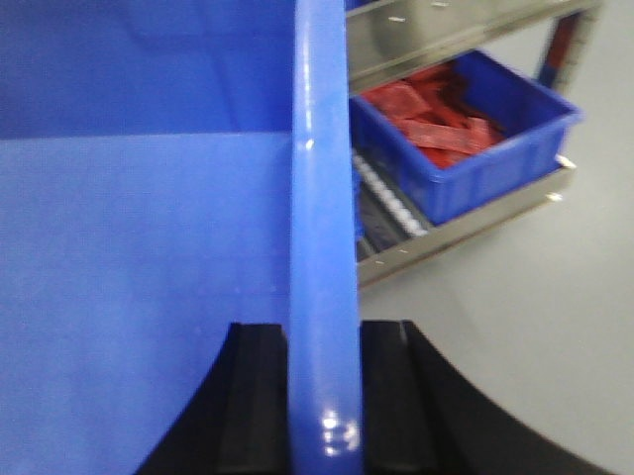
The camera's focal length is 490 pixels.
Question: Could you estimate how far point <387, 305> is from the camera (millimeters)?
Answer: 1374 millimeters

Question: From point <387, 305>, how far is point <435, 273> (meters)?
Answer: 0.163 meters

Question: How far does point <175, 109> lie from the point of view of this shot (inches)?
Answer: 12.1 inches

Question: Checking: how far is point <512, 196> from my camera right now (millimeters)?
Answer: 1145 millimeters

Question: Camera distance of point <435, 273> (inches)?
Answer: 54.8 inches

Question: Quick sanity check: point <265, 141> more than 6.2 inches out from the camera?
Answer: yep

